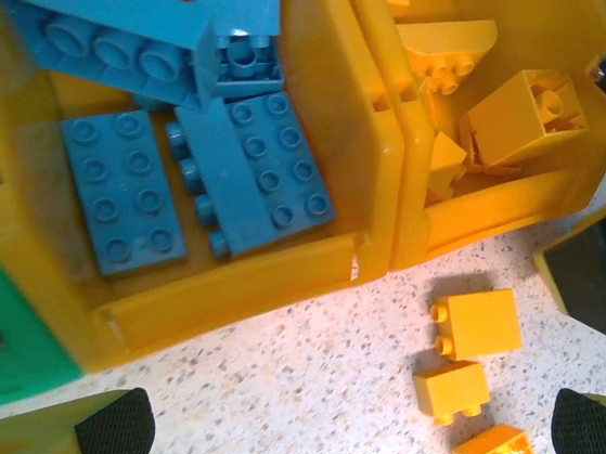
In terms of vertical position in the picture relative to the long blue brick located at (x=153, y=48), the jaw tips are further down.
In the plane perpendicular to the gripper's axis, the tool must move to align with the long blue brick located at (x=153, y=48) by 69 mm left and 72 mm up.
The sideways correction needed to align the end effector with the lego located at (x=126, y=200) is 89 mm left.
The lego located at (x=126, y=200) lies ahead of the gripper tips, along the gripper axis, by 87 mm.
